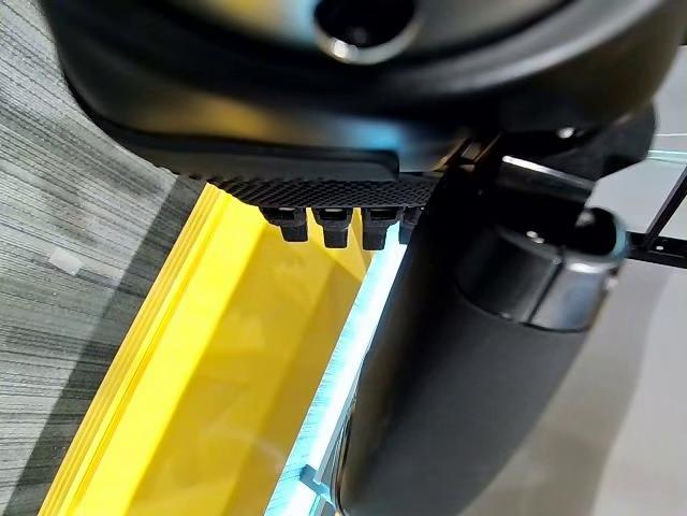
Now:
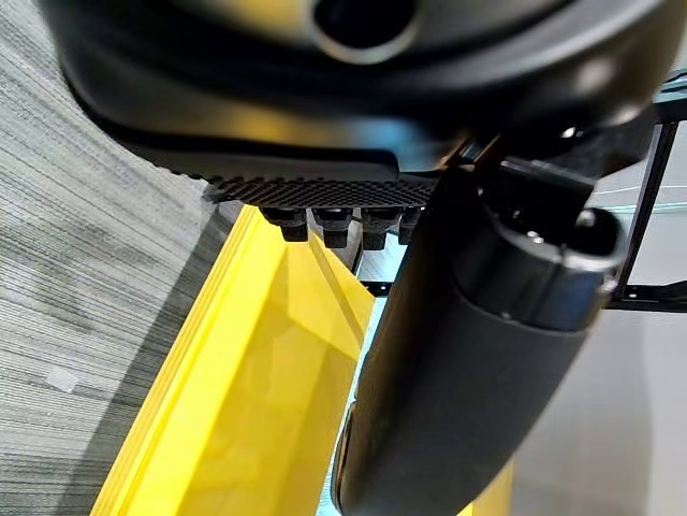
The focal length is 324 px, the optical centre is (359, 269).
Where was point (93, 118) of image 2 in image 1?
on the gripper
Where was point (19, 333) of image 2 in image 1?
[18, 209]
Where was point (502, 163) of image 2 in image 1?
on the gripper
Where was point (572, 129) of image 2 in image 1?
on the gripper
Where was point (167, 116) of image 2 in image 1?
on the gripper
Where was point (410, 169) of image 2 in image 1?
on the gripper
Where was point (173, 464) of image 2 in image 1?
[179, 353]
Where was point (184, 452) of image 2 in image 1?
[189, 343]
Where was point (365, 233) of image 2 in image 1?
on the gripper
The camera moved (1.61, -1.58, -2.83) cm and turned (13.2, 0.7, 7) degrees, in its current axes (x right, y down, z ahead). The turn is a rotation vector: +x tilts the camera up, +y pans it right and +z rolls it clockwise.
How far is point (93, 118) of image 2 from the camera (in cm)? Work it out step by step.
In image 1: it moves with the camera, so can't triangulate
Estimated depth: about 6.0 cm
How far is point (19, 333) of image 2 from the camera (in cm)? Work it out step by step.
In image 1: (18, 209)
Lens distortion: small
With the camera's turn undone = (18, 209) rotated by (-13.2, -0.7, -7) degrees = (10, 326)
Parallax in x = 10 - 19 = -9 px, too small to triangulate
Estimated depth: about 45.9 cm
